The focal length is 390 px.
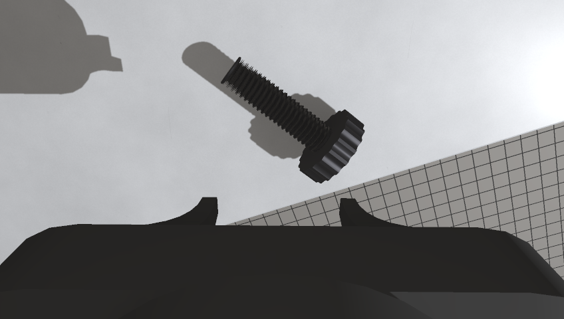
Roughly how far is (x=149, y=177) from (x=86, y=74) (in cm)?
8.1

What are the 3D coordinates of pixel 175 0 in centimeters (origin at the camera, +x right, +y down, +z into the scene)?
(-6.4, -9.6, 23.8)

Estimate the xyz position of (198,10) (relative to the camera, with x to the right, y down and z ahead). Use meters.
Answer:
(-0.051, -0.091, 0.241)

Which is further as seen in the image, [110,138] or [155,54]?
[110,138]

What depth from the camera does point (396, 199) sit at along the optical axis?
3.874 feet

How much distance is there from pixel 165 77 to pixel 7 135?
120mm

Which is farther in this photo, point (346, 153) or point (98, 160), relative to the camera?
point (98, 160)

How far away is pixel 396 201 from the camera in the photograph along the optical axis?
3.886 feet

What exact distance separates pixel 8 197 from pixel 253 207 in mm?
181

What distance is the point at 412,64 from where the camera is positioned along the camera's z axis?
10.02 inches

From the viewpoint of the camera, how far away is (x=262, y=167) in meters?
0.283

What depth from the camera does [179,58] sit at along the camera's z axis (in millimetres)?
252

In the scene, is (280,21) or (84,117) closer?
(280,21)

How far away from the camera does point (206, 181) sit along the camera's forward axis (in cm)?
28.7

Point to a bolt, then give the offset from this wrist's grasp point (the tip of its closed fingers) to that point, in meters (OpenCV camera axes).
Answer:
[300,123], offset (0.013, -0.038, 0.090)

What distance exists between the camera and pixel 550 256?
1269mm

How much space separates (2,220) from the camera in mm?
299

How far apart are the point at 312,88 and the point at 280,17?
0.049m
